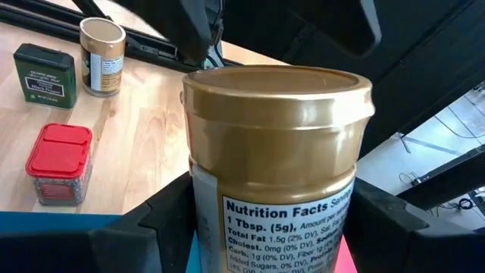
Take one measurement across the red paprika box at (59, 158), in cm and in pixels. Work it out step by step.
Actual size ≈ 9.6 cm
Edge pixels: (59, 124), (59, 205)
Size in the image = 205 - 124 = 81 px
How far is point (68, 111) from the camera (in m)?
0.373
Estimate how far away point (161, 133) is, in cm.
42.5
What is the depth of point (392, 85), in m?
1.400
